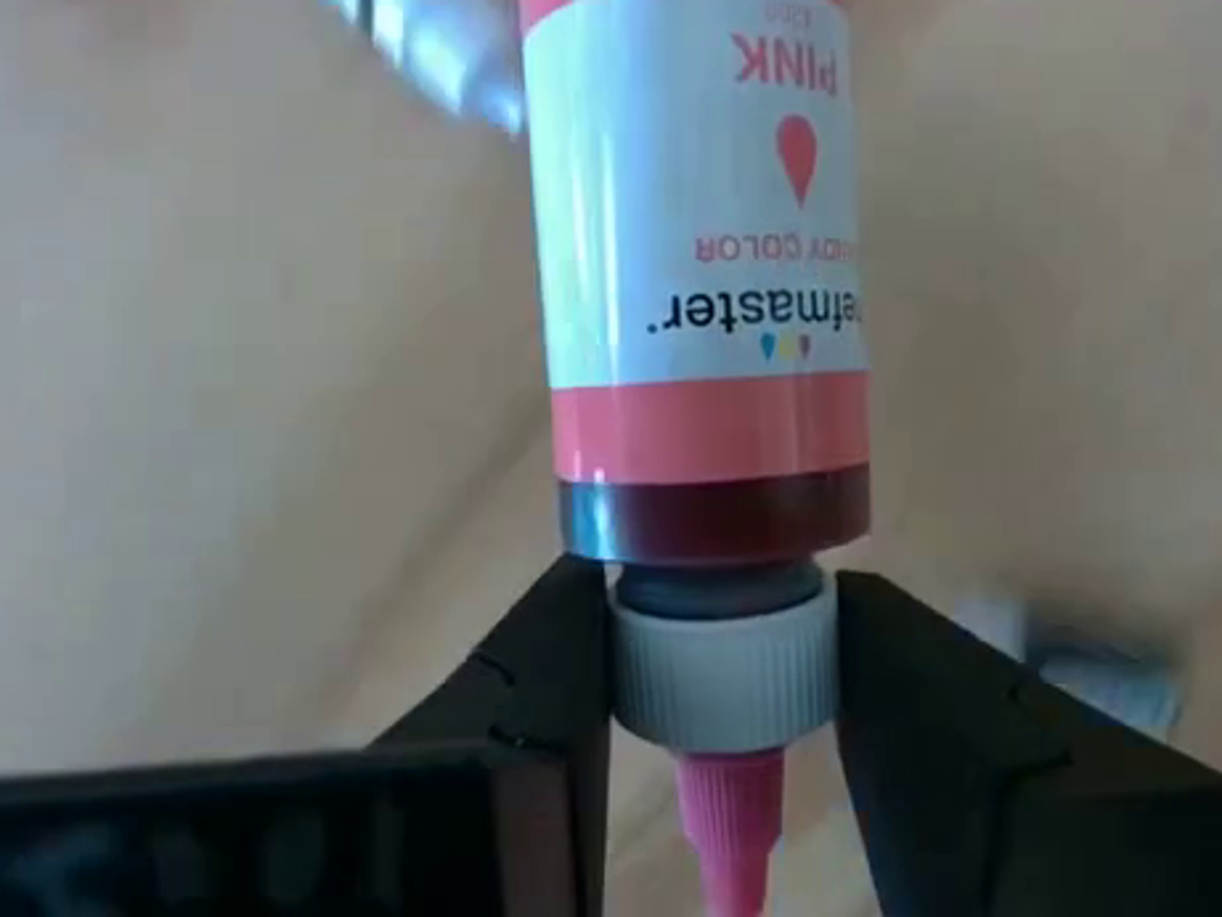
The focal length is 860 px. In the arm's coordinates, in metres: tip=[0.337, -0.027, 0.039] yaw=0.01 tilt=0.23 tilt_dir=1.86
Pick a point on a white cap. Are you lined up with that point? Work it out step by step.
White cap: pixel (724, 679)
Going straight down, the gripper lands at: (743, 598)
Error right in the image ≈ -0.003 m
Error up in the image ≈ 0.002 m
Image right, in the arm's axes = (cos(yaw), sin(yaw)) = (cos(0.01), sin(0.01)) = (1.000, 0.010)
Image up, in the arm's axes = (-sin(yaw), cos(yaw)) = (-0.010, 1.000)
Move = error right · image right + error up · image up = -0.003 · (1.000, 0.010) + 0.002 · (-0.010, 1.000) = (-0.003, 0.002) m
New position = tip + move = (0.337, -0.027) + (-0.003, 0.002) = (0.334, -0.025) m
Distance to move = √((-0.003)² + 0.002²) = 0.004 m
Lined up (within 0.02 m)? 0.004 < 0.02, so yes
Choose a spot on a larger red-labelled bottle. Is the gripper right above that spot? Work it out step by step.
Larger red-labelled bottle: pixel (685, 54)
Going straight down, the gripper lands at: (743, 598)
Error right in the image ≈ -0.006 m
Error up in the image ≈ 0.057 m
Image right, in the arm's axes = (cos(yaw), sin(yaw)) = (cos(0.01), sin(0.01)) = (1.000, 0.010)
Image up, in the arm's axes = (-sin(yaw), cos(yaw)) = (-0.010, 1.000)
Move = error right · image right + error up · image up = -0.006 · (1.000, 0.010) + 0.057 · (-0.010, 1.000) = (-0.007, 0.057) m
New position = tip + move = (0.337, -0.027) + (-0.007, 0.057) = (0.330, 0.030) m
Distance to move = √((-0.007)² + 0.057²) = 0.057 m
Lined up (within 0.02 m)? 0.057 ≥ 0.02, so no
